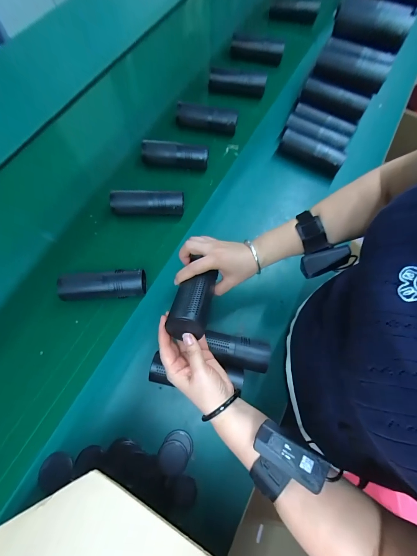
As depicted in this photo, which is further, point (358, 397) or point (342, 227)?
point (342, 227)

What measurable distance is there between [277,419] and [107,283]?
412mm

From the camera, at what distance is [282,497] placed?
0.27 m

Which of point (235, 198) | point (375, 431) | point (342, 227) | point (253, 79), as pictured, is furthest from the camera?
point (253, 79)

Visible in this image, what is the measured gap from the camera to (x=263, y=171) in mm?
678

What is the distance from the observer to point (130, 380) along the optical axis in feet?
1.58

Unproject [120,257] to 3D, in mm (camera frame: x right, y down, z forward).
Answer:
(-206, -47, 601)

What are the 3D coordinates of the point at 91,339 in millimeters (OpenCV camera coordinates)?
(-233, 121, 511)

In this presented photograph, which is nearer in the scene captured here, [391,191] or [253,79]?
[391,191]

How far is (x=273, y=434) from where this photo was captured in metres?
0.26

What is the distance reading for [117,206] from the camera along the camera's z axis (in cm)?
58.5

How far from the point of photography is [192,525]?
0.40 m

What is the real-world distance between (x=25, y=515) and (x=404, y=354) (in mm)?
359

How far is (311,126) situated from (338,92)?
106 millimetres

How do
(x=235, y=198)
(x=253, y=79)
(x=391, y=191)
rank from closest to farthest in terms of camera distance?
(x=391, y=191) → (x=235, y=198) → (x=253, y=79)

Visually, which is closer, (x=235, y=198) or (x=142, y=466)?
(x=142, y=466)

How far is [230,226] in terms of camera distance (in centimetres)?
63.0

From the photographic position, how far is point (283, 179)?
67.4 cm

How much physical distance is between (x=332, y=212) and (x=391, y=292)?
212mm

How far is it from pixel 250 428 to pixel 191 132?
2.379 ft

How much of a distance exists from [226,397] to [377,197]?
1.088ft

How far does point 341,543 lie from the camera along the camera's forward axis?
23.1 cm

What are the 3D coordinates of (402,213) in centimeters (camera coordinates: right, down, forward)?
(16.2, -5.4, 21.5)
